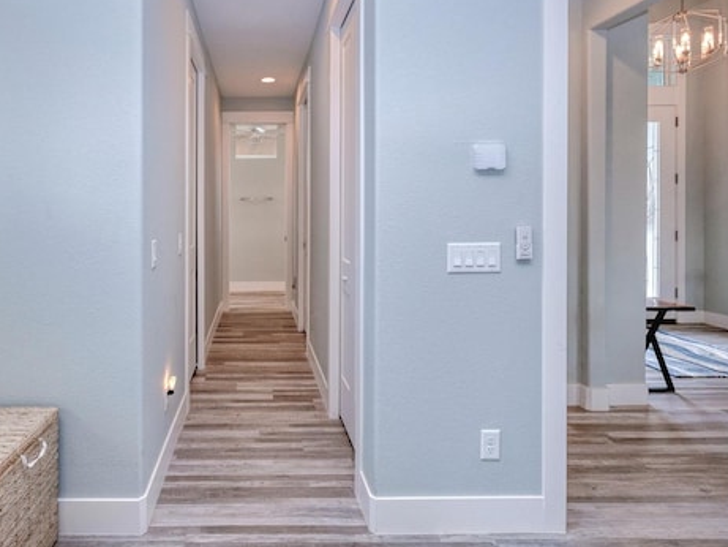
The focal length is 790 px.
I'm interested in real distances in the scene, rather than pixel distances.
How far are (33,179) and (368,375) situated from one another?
132cm

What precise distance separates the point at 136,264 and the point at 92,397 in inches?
18.8

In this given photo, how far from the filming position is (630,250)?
4717 mm

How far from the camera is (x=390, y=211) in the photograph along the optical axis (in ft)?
8.92

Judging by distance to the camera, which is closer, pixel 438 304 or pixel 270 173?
pixel 438 304

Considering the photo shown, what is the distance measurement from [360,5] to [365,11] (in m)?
0.15

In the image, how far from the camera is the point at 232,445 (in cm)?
388

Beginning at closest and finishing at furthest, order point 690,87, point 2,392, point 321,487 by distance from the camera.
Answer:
point 2,392 < point 321,487 < point 690,87

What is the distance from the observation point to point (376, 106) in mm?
2709

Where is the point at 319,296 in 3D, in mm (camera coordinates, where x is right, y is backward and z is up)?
(-304, -5455, -158)

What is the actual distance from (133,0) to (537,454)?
2.08 meters

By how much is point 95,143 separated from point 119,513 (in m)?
1.26

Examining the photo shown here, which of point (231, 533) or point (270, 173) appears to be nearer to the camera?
point (231, 533)

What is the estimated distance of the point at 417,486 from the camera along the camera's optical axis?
9.04 ft

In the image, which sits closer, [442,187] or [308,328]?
[442,187]

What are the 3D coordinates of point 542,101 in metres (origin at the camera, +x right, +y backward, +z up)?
(0.61, -2.72, 0.58)

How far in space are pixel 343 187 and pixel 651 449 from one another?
82.6 inches

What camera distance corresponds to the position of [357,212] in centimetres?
298

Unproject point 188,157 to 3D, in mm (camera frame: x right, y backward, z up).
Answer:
(-1091, -4962, 722)

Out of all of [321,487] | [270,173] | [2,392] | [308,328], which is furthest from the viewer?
[270,173]

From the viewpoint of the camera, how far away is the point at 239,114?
28.2 feet

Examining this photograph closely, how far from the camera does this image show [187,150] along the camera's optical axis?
4.67m

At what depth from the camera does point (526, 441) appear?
9.07 ft
